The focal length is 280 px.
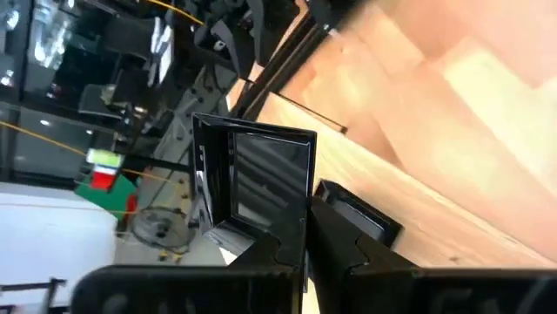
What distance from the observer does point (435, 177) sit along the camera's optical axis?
313 mm

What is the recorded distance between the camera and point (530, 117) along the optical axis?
0.258 metres

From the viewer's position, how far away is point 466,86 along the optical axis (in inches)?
12.07

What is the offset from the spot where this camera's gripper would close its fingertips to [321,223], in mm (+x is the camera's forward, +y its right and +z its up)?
(-31, 1, 1)

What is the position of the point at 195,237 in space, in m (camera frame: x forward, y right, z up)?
(2.842, -0.866, -0.784)

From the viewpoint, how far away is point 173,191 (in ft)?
11.694

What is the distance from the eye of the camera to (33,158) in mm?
4168

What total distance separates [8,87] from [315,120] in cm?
477.2

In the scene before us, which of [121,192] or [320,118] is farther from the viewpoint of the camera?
[121,192]

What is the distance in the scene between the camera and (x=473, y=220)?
151 mm

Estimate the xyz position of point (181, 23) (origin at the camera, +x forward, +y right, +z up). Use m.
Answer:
(2.057, -0.732, 0.998)

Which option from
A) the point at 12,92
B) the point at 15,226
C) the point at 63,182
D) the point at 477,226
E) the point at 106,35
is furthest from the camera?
the point at 63,182

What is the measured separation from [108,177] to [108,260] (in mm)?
2719

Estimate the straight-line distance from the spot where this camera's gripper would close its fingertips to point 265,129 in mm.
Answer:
36

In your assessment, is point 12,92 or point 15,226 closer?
point 12,92

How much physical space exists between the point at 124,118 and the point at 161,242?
3.920 ft

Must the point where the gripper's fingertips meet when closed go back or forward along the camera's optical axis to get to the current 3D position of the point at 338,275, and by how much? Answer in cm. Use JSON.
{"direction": "back", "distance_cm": 4.4}

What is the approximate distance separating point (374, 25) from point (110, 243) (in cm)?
533.6

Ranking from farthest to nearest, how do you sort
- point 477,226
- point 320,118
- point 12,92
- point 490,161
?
point 12,92
point 320,118
point 490,161
point 477,226

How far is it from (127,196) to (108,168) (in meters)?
2.842

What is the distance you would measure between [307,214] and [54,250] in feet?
17.518

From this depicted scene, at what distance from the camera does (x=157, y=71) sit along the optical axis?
196.4 centimetres

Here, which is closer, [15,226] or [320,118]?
[320,118]

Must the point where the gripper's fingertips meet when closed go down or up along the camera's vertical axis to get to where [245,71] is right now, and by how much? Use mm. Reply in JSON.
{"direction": "up", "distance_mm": 123}

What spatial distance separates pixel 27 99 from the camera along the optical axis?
3.607 metres

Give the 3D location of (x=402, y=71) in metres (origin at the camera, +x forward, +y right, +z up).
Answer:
(0.374, 0.162, 0.117)

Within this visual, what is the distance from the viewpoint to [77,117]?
12.635ft
